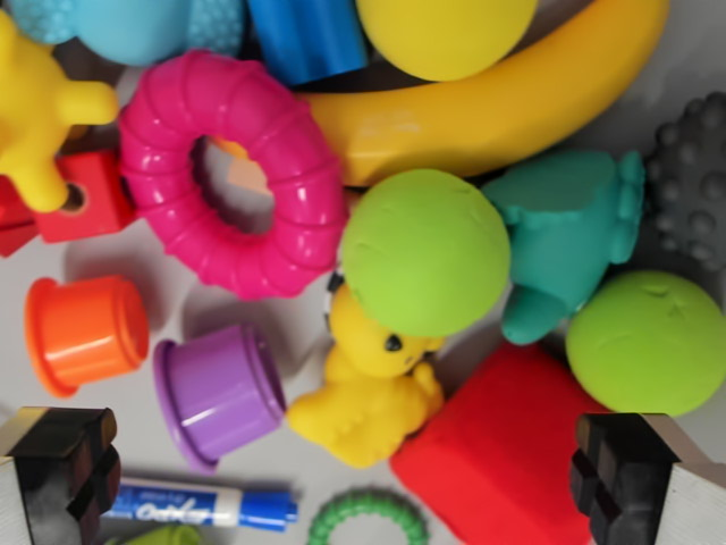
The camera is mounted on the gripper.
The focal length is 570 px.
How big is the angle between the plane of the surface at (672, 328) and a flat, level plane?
29 degrees

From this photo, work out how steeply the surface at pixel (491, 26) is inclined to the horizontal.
33 degrees

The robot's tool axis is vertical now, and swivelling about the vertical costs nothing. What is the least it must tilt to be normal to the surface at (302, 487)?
0 degrees

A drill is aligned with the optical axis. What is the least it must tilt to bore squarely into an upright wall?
73 degrees

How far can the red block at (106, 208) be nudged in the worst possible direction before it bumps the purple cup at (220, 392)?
2 inches

